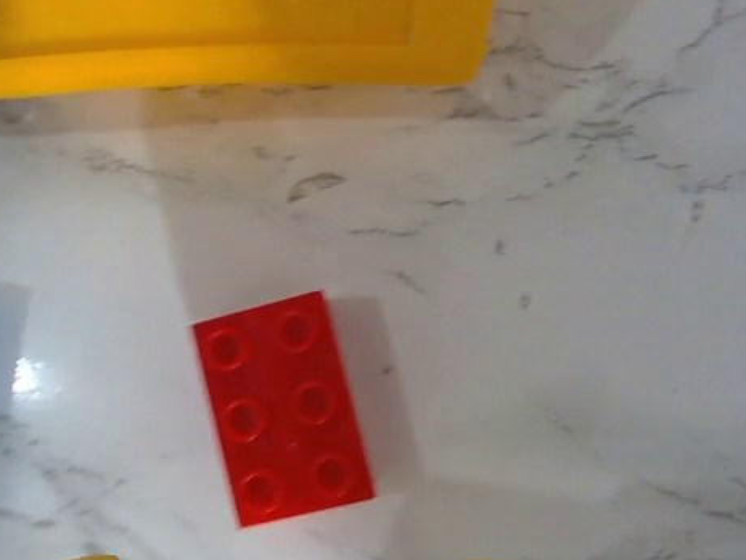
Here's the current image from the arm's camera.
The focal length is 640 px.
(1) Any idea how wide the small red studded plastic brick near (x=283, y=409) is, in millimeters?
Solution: 30 mm.
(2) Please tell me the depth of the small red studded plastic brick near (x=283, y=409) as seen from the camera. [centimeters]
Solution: 13.9 cm.
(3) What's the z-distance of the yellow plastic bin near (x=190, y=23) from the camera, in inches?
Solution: 5.1 in.
